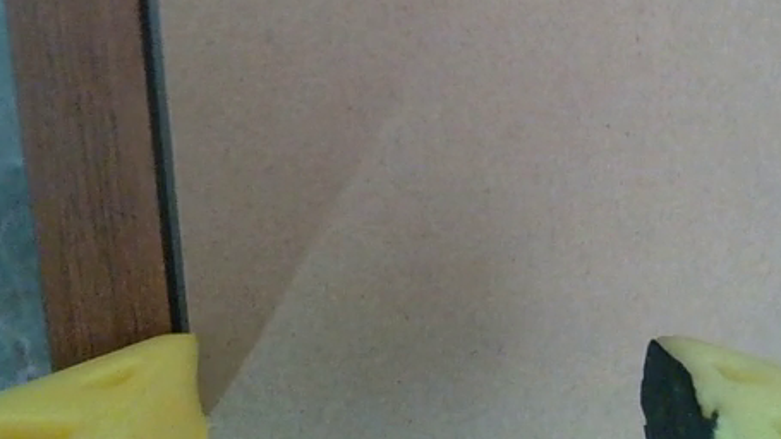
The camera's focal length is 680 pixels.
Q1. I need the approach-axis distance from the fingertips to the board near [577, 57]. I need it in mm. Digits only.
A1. 48

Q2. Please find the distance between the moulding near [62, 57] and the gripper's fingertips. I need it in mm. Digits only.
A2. 67

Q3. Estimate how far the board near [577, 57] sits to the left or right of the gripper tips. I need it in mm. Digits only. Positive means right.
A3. +25

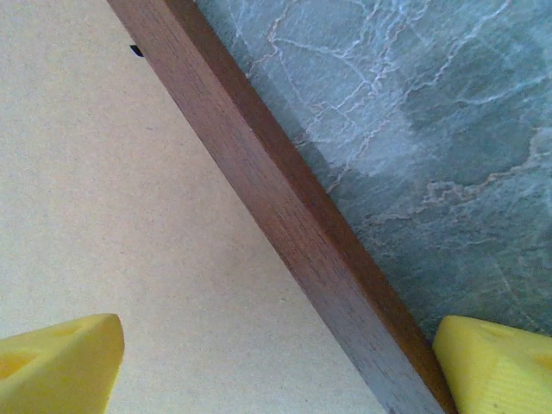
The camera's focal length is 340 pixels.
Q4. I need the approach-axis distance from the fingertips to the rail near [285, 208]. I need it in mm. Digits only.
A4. 7

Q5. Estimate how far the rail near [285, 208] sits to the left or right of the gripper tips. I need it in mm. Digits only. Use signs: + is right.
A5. +1

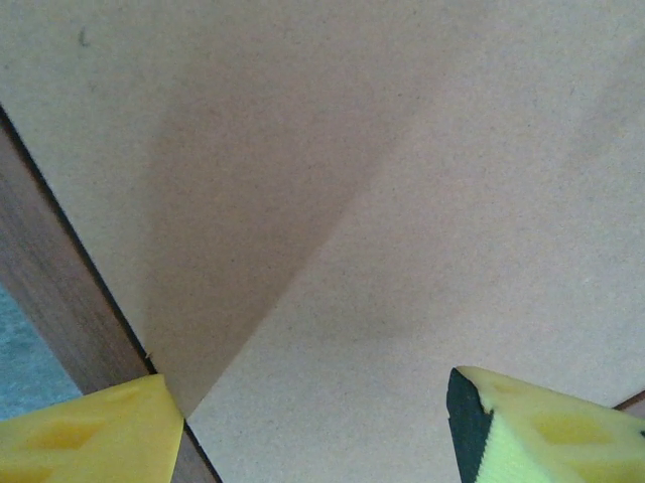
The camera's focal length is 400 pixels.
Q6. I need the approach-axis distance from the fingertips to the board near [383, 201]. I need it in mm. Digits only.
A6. 21

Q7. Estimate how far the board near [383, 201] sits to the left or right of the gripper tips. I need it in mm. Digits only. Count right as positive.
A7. +14

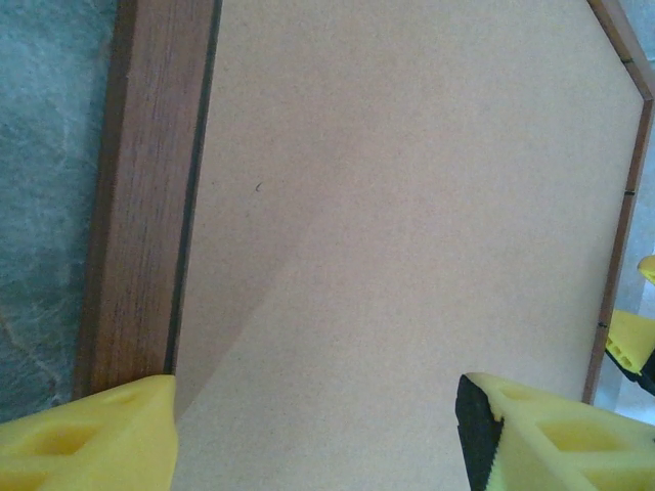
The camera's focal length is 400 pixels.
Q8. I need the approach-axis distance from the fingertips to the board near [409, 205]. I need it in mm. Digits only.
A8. 85

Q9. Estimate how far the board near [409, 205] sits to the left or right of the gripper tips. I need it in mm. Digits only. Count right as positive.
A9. +33

